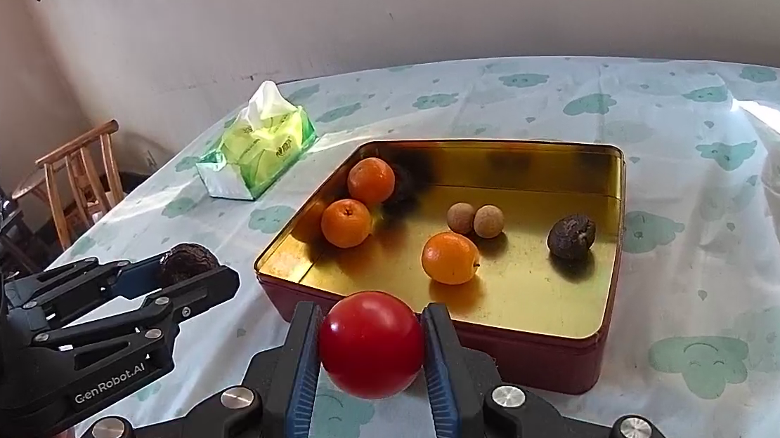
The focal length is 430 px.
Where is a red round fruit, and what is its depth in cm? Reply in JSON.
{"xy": [369, 343], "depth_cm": 10.5}
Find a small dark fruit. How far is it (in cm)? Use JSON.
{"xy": [573, 236], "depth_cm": 26.5}
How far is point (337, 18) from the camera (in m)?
0.88
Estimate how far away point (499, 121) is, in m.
0.47
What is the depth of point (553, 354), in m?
0.19
